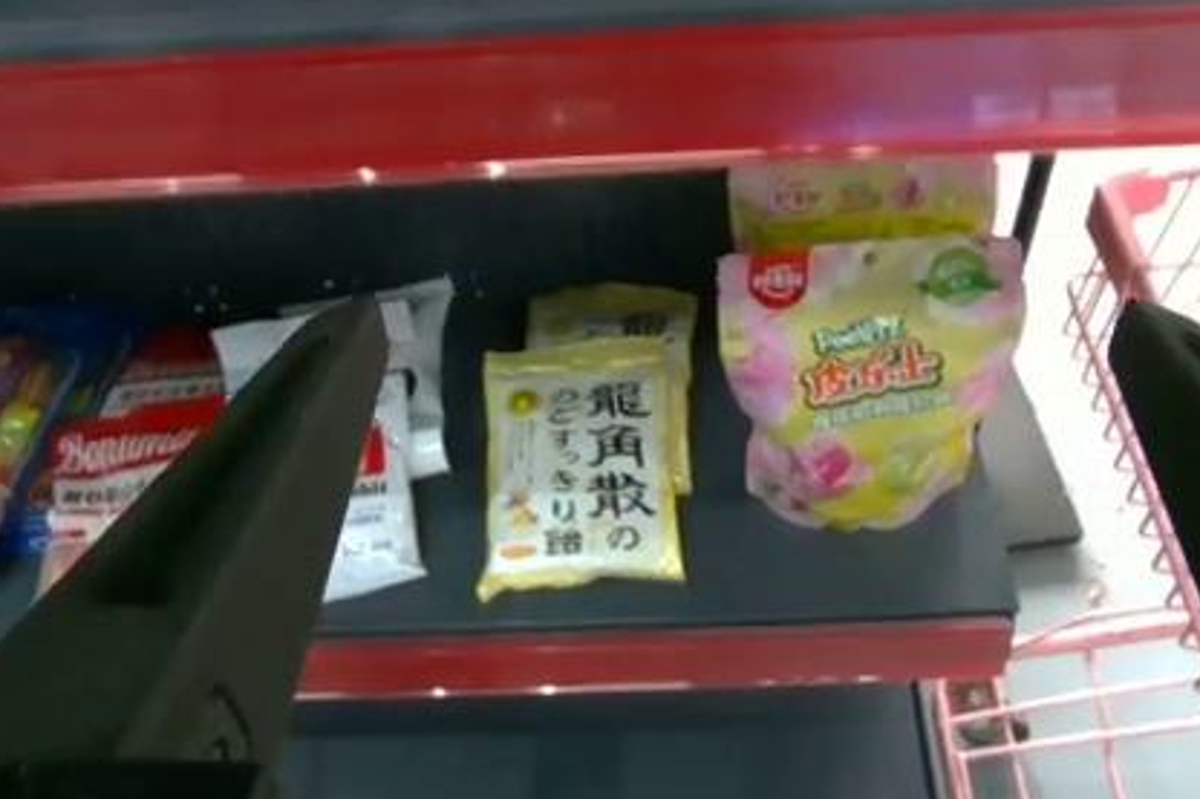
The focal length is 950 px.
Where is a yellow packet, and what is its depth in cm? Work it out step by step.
Position in the image: (575, 399)
Edge pixels: (488, 474), (664, 461)
Size in pixels = sqrt((664 - 488)^2 + (474 - 461)^2) = 176 px
Actual size ≈ 11.9 cm
Distance from the camera = focal length * actual size / size in pixels = 950 * 11.9 / 176 = 64.2 cm
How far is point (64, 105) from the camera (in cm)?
28.3
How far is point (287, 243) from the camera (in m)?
0.74
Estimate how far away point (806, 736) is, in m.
0.92
